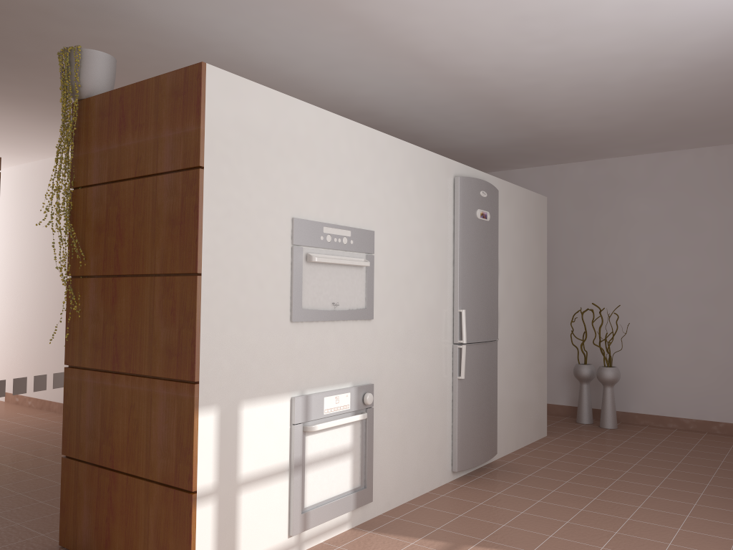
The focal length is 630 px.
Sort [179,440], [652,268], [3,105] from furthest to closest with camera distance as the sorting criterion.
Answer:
1. [652,268]
2. [3,105]
3. [179,440]

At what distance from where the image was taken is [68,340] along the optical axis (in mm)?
2848

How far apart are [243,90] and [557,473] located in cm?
311

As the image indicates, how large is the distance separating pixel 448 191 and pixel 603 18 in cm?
129

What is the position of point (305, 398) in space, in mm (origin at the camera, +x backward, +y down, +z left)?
(-2796, 544, 270)

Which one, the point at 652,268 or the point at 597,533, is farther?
the point at 652,268

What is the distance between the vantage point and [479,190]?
4149 millimetres

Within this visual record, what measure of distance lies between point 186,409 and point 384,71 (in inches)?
95.0

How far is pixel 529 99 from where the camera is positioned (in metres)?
4.34

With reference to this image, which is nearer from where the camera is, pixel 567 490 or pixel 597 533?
pixel 597 533

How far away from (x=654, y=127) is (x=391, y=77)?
2.35 metres

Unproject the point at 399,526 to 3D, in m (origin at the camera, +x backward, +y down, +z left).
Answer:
(-3.12, 1.24, -0.16)

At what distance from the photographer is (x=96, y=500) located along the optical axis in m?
2.67

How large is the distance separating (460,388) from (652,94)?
2326 mm

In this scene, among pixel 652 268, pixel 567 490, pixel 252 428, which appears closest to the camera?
pixel 252 428

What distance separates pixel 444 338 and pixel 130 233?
201 cm

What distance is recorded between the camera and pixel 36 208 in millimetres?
6462

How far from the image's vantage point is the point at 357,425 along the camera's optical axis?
313 cm

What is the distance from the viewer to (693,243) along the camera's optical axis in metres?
5.64

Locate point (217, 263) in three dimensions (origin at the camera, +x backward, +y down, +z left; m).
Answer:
(-2.43, -0.04, 0.57)

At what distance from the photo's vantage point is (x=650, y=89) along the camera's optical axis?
413 centimetres

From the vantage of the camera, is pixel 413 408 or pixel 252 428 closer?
pixel 252 428

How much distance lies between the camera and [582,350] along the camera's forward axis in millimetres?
5859
